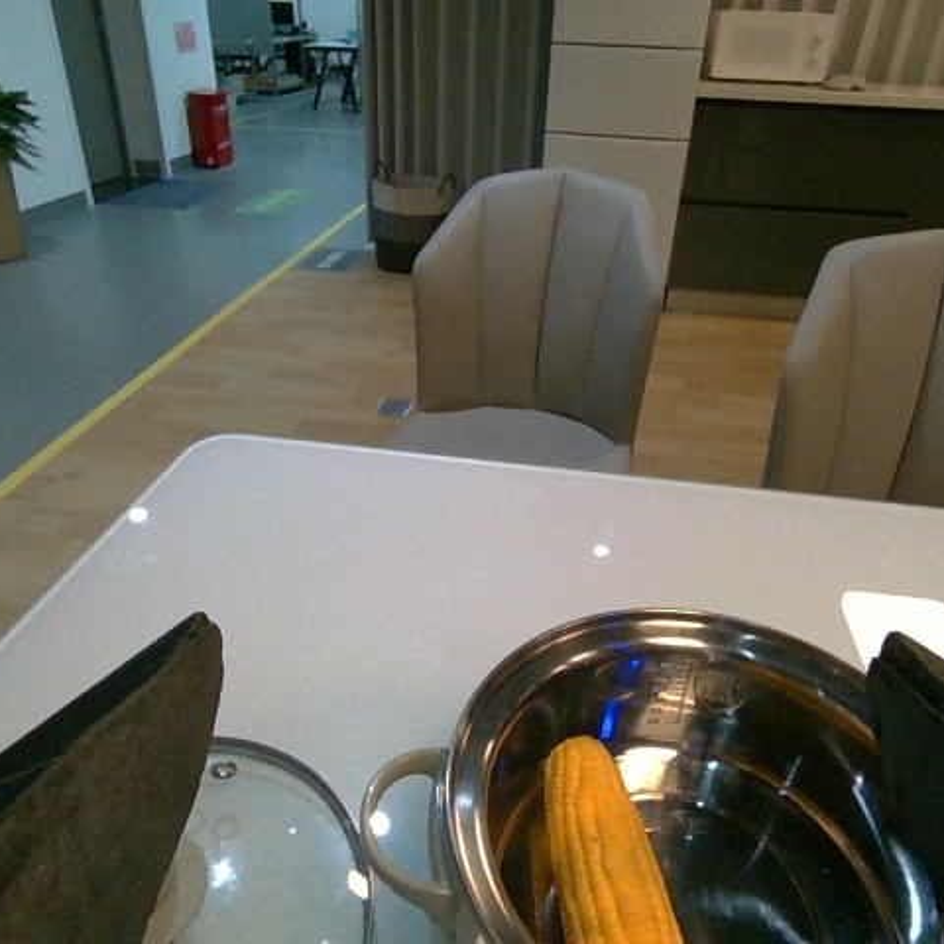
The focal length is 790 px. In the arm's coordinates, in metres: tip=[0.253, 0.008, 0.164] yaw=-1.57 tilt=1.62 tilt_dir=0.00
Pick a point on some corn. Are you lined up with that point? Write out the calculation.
Corn: at (606, 852)
Where the gripper would land if it went straight down: below the image
Error right in the image ≈ 0.055 m
Error up in the image ≈ 0.137 m
Image right, in the arm's axes = (cos(yaw), sin(yaw)) = (cos(-1.57), sin(-1.57)) = (0.001, -1.000)
Image up, in the arm's axes = (-sin(yaw), cos(yaw)) = (1.000, 0.001)
Move = error right × image right + error up × image up = 0.055 × (0.001, -1.000) + 0.137 × (1.000, 0.001) = (0.137, -0.055) m
Target = tip + move = (0.253, 0.008) + (0.137, -0.055) = (0.390, -0.047) m
Length of the move = √(0.137² + (-0.055)²) = 0.148 m
Lined up (within 0.02 m)? 0.148 ≥ 0.02, so no
